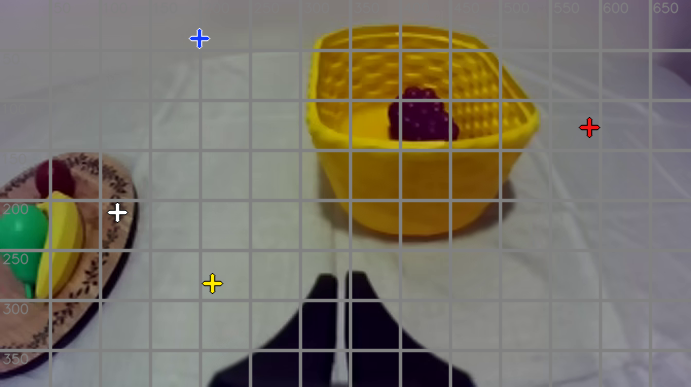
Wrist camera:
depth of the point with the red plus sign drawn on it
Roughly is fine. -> around 18 inches
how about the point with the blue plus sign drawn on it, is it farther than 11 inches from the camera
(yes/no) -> yes
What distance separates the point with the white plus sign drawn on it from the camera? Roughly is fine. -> around 14 inches
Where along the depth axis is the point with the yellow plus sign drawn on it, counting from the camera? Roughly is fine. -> around 12 inches
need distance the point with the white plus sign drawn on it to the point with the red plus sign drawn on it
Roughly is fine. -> around 22 inches
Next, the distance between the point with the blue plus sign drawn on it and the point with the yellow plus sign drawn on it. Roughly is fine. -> around 18 inches
